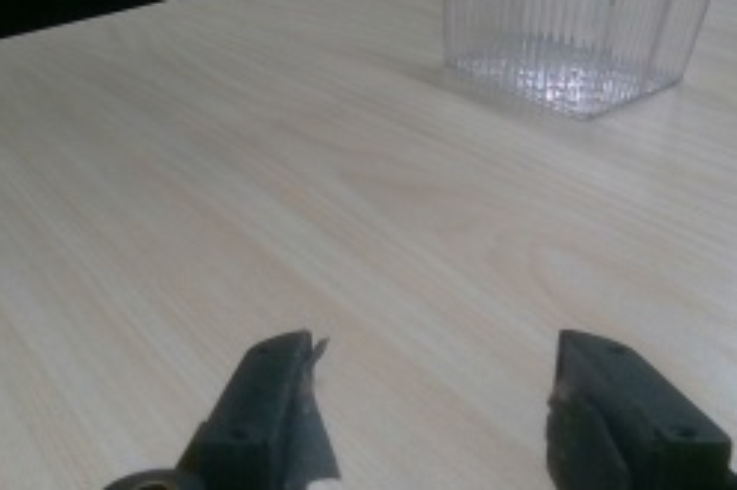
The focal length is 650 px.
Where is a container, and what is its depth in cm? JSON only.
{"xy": [578, 31], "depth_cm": 27.2}
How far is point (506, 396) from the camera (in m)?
0.173
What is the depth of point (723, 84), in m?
0.319
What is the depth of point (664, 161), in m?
0.264
